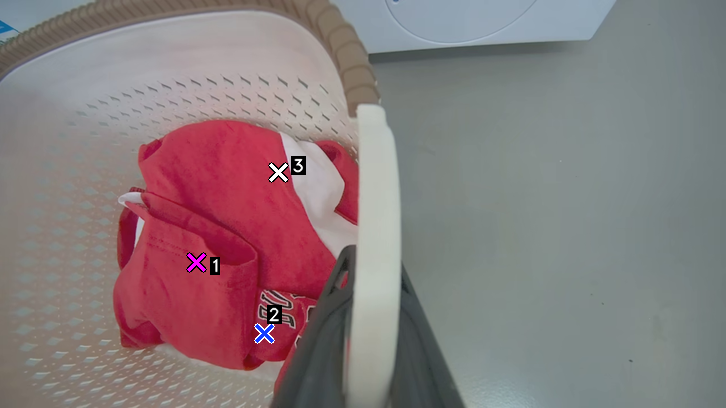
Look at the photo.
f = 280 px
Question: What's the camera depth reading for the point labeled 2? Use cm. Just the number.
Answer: 16.3

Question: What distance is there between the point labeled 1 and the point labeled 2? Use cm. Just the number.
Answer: 5.7

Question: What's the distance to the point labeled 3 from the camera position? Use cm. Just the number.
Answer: 16.5

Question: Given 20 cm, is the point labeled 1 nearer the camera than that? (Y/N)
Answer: Y

